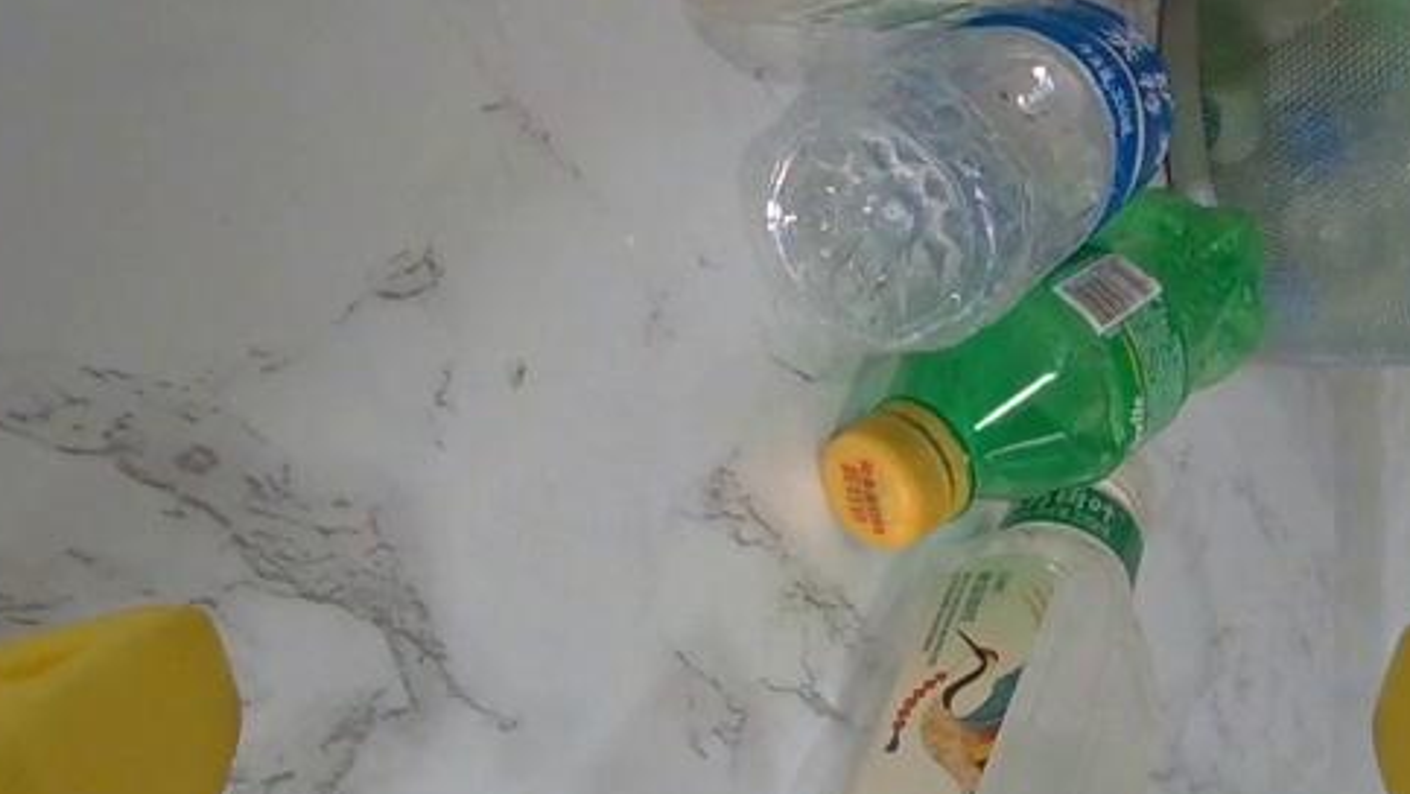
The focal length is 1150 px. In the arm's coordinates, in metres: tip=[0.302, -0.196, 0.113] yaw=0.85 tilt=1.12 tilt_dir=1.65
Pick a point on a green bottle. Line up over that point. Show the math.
Green bottle: at (1061, 378)
Spot straight below the gripper: (192, 610)
Error right in the picture ≈ 0.178 m
Error up in the picture ≈ 0.049 m
Picture right, in the arm's axes = (cos(yaw), sin(yaw)) = (cos(0.85), sin(0.85)) = (0.660, 0.751)
Picture up, in the arm's axes = (-sin(yaw), cos(yaw)) = (-0.751, 0.660)
Move = error right × picture right + error up × picture up = 0.178 × (0.660, 0.751) + 0.049 × (-0.751, 0.660) = (0.081, 0.166) m
Goal = tip + move = (0.302, -0.196) + (0.081, 0.166) = (0.383, -0.030) m
Length of the move = √(0.081² + 0.166²) = 0.185 m
Lined up before moving (within 0.02 m)? 0.185 ≥ 0.02, so no
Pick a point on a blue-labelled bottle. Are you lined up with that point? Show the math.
Blue-labelled bottle: at (958, 182)
Spot straight below the gripper: (192, 610)
Error right in the picture ≈ 0.116 m
Error up in the picture ≈ 0.080 m
Picture right, in the arm's axes = (cos(yaw), sin(yaw)) = (cos(0.85), sin(0.85)) = (0.660, 0.751)
Picture up, in the arm's axes = (-sin(yaw), cos(yaw)) = (-0.751, 0.660)
Move = error right × picture right + error up × picture up = 0.116 × (0.660, 0.751) + 0.080 × (-0.751, 0.660) = (0.016, 0.140) m
Goal = tip + move = (0.302, -0.196) + (0.016, 0.140) = (0.318, -0.056) m
Length of the move = √(0.016² + 0.140²) = 0.141 m
Lined up (within 0.02 m)? 0.141 ≥ 0.02, so no
